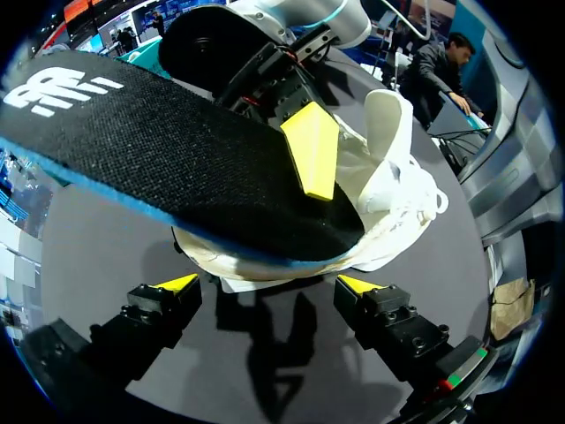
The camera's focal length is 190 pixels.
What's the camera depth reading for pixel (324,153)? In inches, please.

2.8

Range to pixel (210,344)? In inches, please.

5.8

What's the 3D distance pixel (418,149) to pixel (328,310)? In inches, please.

13.0

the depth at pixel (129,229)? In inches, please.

7.7

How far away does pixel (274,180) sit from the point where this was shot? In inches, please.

2.8

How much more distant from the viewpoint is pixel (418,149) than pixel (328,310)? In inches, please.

4.1

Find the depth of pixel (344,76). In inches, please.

15.0

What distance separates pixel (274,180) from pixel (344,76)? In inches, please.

19.8

